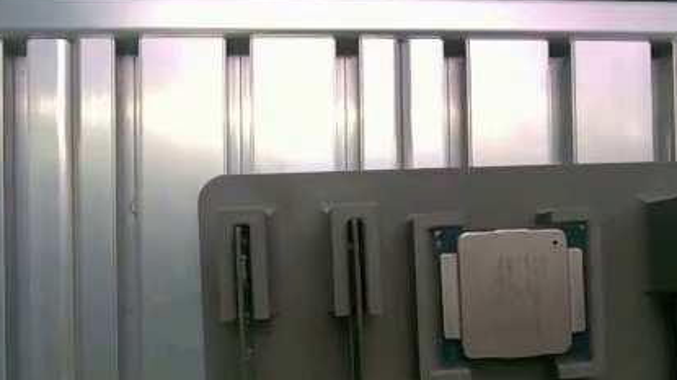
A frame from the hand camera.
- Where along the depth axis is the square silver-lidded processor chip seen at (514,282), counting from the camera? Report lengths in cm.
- 21.5 centimeters
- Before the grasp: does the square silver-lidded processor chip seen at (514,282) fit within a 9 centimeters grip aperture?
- Yes
